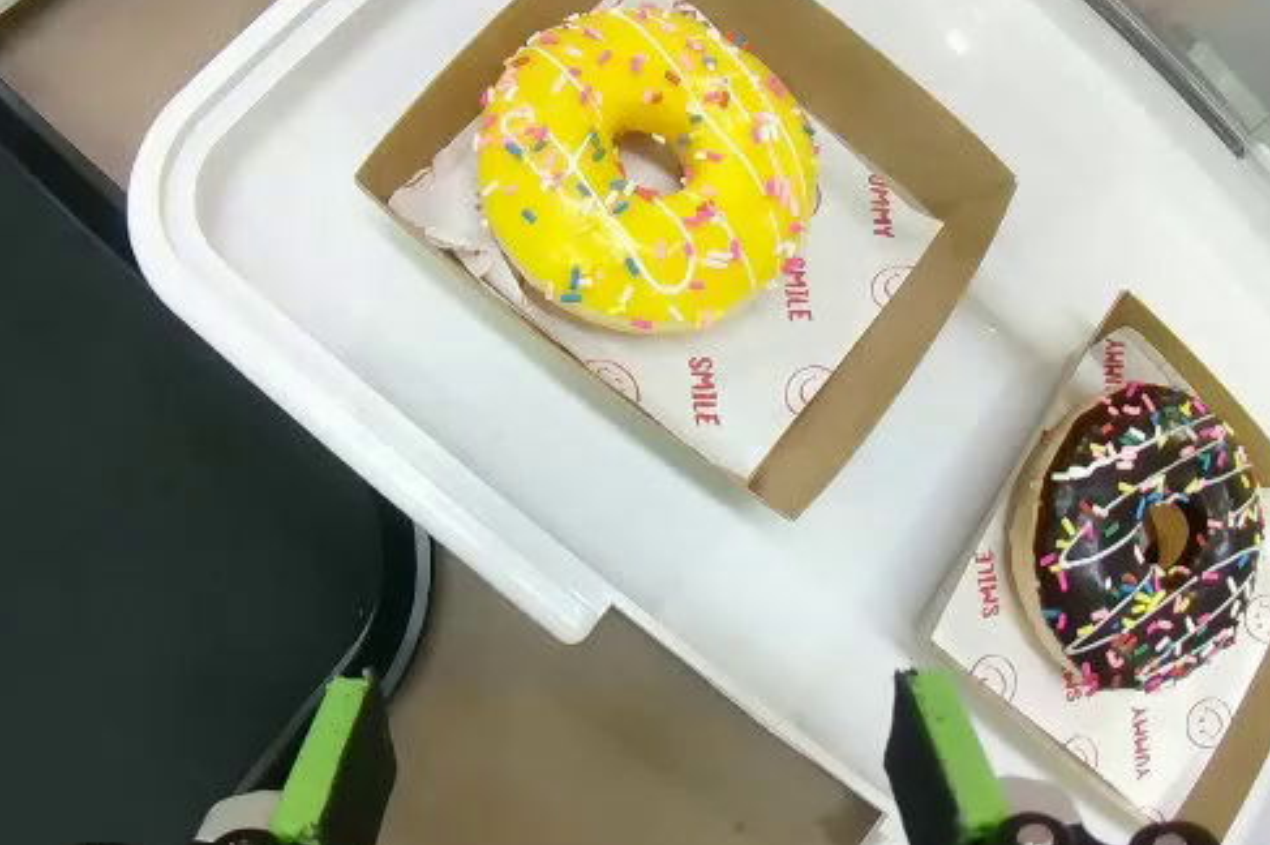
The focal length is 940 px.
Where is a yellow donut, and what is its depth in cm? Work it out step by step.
Position in the image: (635, 259)
Opposite edges: (540, 35), (745, 299)
Span in the image = sqrt((745 - 540)^2 + (299 - 35)^2) = 334 px
Physical span ≈ 8.9 cm
Depth = focal length * physical span / span in the image = 940 * 8.9 / 334 = 25.0 cm
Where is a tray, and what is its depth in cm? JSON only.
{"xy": [256, 238], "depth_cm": 24.5}
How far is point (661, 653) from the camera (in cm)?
25.3
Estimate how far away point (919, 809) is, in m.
0.11
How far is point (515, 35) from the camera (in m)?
0.25
